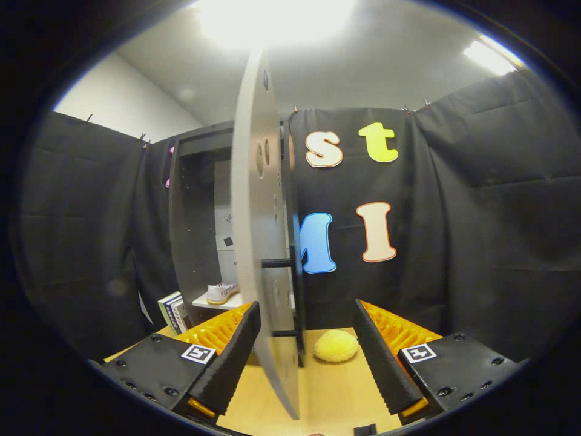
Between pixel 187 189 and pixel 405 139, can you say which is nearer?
pixel 187 189

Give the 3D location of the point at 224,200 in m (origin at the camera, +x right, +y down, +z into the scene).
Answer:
(-0.292, -0.091, 0.837)

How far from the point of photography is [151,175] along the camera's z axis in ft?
3.070

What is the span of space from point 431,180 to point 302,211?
698 mm

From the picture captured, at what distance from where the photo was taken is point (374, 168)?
89.4 cm

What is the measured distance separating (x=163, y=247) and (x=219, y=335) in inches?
41.20

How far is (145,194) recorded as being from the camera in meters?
0.912

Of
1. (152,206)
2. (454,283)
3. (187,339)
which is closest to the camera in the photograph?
(187,339)

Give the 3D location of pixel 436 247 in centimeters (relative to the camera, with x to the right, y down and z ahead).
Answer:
(71.7, 16.2, 78.2)

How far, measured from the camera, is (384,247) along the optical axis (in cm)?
84.8

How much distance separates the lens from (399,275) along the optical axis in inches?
32.12

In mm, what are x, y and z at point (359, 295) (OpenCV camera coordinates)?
(325, 431, 848)

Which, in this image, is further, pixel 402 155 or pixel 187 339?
pixel 402 155

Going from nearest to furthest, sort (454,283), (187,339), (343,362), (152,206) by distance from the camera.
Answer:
(187,339) → (343,362) → (454,283) → (152,206)

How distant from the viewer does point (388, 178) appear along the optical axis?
87.4cm

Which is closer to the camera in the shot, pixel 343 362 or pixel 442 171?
pixel 343 362

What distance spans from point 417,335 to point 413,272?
92.1cm

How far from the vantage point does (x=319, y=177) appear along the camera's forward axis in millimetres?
943

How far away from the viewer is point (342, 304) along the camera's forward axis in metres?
0.858

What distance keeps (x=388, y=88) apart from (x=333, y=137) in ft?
3.666

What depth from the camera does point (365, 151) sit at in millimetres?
912

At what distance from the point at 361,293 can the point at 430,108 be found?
51.97 inches
